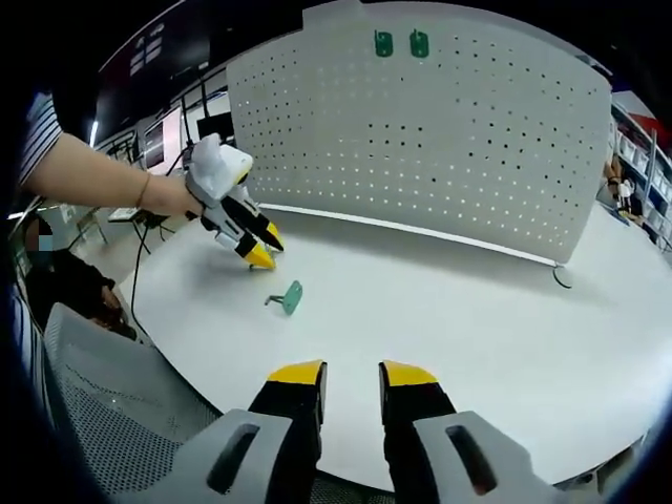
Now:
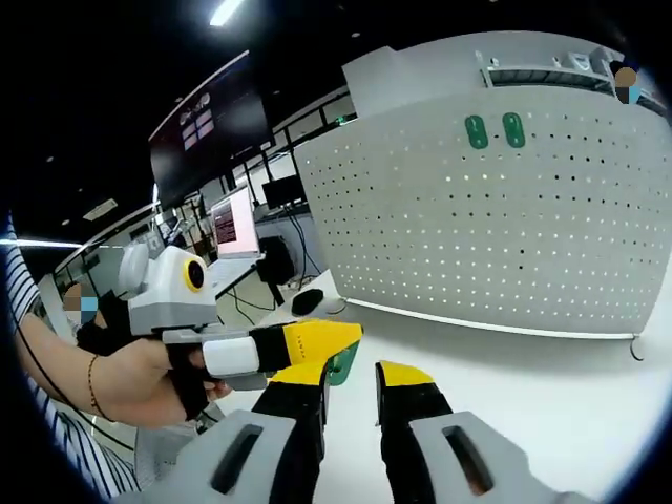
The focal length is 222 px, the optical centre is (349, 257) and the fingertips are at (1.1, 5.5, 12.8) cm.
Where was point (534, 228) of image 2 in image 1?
[445, 141]
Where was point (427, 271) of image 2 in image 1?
[342, 178]
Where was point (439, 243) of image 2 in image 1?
[354, 151]
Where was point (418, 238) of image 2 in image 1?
[334, 147]
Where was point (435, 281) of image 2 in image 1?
[349, 188]
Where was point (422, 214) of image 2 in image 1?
[338, 124]
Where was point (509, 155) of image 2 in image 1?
[412, 63]
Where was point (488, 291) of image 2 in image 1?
[401, 199]
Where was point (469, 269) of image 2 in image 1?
[382, 177]
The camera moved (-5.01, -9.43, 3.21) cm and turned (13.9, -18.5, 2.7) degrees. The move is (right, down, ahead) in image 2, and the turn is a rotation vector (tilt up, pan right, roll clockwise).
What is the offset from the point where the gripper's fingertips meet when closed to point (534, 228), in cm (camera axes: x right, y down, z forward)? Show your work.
Same point in image 1: (445, 141)
Lens distortion: too large to triangulate
Estimated depth ≈ 21.3 cm
Right of the camera ≈ 24.2 cm
Down from the camera ≈ -3.9 cm
Offset = (right, down, depth) − fingertips = (24.2, -3.9, 21.3) − (1.1, 5.5, 12.8) = (23.1, -9.4, 8.5) cm
Between the fingers? no
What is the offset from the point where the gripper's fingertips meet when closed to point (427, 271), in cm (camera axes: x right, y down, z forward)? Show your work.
Same point in image 1: (342, 178)
Lens distortion: too large to triangulate
Estimated depth ≈ 35.7 cm
Right of the camera ≈ 13.2 cm
Down from the camera ≈ 2.3 cm
Offset = (right, down, depth) − fingertips = (13.2, 2.3, 35.7) − (1.1, 5.5, 12.8) = (12.1, -3.2, 22.9) cm
Between the fingers? no
